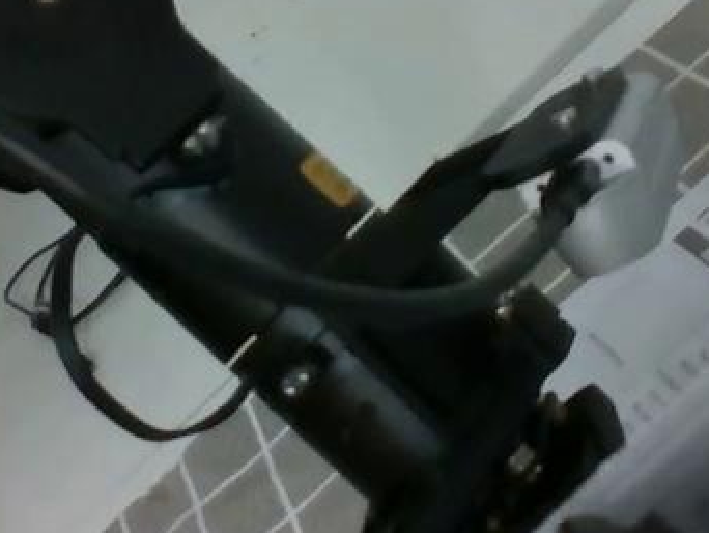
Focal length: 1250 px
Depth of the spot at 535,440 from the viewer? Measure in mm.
The camera is 298 mm from the spot at 535,440.
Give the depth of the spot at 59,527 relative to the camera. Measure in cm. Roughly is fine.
60 cm, roughly.
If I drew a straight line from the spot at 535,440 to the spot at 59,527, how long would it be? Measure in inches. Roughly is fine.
Just about 14 in.
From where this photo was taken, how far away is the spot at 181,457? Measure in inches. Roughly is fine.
Close to 22 in.
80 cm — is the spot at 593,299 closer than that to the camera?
yes
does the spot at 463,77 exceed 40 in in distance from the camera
no
